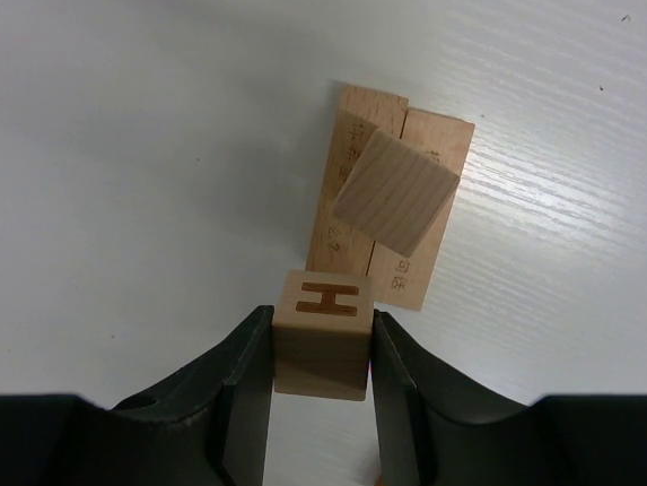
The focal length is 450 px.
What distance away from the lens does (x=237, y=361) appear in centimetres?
9.6

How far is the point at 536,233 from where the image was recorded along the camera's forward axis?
0.582 feet

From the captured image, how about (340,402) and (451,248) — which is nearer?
(451,248)

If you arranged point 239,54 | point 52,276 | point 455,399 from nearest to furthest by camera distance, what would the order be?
1. point 455,399
2. point 239,54
3. point 52,276

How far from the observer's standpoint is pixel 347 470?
0.219 metres

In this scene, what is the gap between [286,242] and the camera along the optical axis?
0.190 m

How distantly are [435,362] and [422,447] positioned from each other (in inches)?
1.24

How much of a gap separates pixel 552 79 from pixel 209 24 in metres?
0.129

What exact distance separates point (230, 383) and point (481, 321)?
0.450ft

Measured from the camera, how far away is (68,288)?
208 millimetres

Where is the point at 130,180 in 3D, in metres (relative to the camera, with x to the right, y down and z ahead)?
(-0.082, -0.027, 0.190)

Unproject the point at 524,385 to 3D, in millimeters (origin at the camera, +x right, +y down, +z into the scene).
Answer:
(90, 64, 196)

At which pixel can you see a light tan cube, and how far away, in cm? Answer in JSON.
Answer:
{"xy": [322, 329], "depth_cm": 12.4}

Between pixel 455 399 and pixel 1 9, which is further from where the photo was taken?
pixel 1 9

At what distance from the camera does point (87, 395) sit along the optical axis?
0.732 ft

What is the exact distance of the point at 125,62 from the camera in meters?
0.177

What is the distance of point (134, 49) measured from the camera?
0.175 meters

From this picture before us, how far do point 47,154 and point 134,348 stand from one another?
0.096 m
